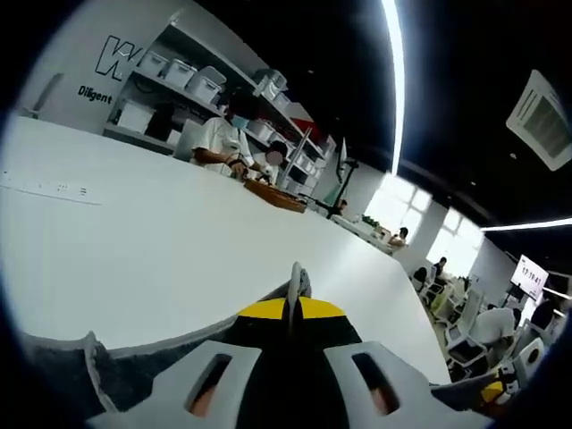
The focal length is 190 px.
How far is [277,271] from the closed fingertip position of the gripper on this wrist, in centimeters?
18.3

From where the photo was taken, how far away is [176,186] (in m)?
0.426

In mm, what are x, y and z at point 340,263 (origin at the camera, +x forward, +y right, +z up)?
(529, 152, -144)

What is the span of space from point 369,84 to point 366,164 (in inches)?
137.71

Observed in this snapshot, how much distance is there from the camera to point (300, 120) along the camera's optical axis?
393.0 cm

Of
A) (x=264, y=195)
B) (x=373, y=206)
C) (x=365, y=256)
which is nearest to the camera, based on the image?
(x=365, y=256)

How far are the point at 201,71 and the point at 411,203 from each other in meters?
5.822

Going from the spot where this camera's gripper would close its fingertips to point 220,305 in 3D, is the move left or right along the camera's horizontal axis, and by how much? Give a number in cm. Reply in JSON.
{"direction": "left", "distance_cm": 6.6}

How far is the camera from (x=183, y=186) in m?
0.463

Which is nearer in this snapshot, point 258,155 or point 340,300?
point 340,300

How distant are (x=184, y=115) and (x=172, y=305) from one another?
2686 millimetres

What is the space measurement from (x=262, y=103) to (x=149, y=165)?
251.0 centimetres

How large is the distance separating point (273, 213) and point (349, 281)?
43.4 centimetres

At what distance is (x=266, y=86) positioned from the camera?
2123 millimetres

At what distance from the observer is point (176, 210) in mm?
305

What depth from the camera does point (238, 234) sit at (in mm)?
362

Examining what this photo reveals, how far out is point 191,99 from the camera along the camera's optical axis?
57.27 inches

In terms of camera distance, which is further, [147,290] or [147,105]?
[147,105]

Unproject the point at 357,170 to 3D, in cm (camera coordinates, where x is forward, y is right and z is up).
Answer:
(557.7, 213.6, 138.1)

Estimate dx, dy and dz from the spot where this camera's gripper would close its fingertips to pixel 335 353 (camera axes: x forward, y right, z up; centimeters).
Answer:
(-7.1, 1.9, 0.0)

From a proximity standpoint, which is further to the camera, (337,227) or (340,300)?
(337,227)

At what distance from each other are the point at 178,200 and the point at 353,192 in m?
5.686

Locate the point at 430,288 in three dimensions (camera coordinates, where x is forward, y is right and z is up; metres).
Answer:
(3.413, 3.463, -1.816)

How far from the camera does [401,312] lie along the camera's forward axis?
35.6 cm

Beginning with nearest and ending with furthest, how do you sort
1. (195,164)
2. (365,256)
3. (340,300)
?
(340,300) < (365,256) < (195,164)

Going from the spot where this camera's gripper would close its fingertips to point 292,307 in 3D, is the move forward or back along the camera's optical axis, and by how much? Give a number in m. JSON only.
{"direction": "back", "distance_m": 0.021}

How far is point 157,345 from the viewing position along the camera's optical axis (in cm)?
8.2
